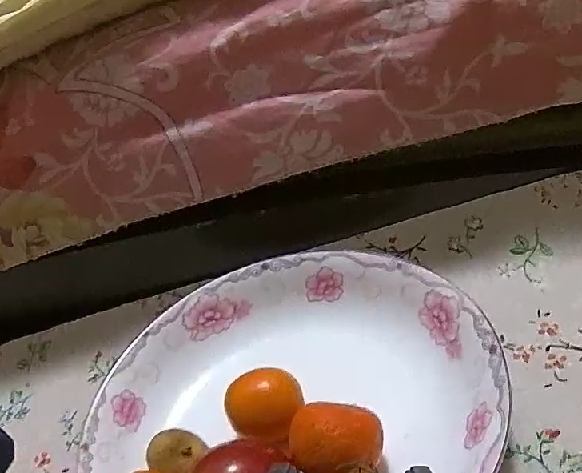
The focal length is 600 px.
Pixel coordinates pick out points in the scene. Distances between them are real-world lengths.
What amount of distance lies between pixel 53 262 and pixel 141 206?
73 mm

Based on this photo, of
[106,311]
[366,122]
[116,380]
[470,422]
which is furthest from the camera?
[106,311]

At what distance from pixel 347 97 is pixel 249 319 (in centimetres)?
12.0

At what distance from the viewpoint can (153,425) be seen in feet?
0.860

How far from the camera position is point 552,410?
0.223 metres

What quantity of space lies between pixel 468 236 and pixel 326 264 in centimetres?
8.0

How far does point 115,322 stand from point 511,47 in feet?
0.877

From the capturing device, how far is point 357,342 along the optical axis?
27.2 cm

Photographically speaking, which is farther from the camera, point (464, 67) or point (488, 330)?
point (464, 67)

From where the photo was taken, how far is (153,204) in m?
0.320

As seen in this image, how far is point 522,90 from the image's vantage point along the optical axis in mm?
283

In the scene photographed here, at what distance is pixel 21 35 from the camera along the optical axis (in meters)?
0.291

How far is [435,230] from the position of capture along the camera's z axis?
12.34 inches

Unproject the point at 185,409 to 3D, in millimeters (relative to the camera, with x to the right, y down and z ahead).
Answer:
(-50, 80, 270)

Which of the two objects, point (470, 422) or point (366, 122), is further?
point (366, 122)

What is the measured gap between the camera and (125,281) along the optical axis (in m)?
0.350

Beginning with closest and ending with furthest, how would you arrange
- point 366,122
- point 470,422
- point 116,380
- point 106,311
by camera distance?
point 470,422
point 116,380
point 366,122
point 106,311

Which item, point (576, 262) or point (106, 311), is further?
point (106, 311)

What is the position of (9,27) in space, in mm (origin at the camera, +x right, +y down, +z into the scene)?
(-152, -118, 285)

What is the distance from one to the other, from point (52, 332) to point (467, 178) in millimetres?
266

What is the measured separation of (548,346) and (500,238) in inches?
2.89

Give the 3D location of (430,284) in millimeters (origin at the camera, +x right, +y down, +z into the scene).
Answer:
(61, 21, 258)

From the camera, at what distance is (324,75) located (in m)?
0.289
